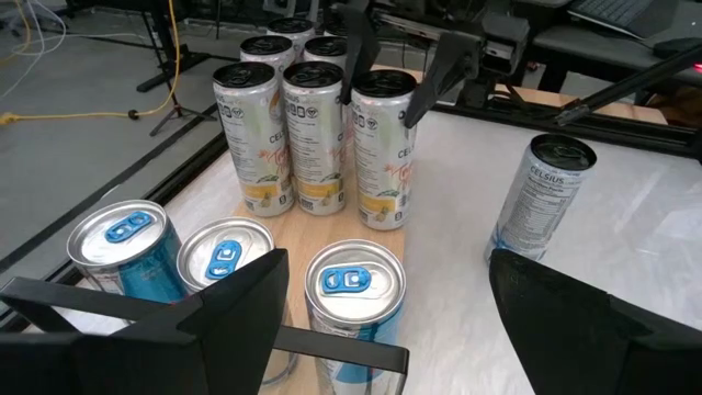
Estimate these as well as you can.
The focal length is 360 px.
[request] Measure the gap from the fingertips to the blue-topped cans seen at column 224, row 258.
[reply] That's about 11.1cm.
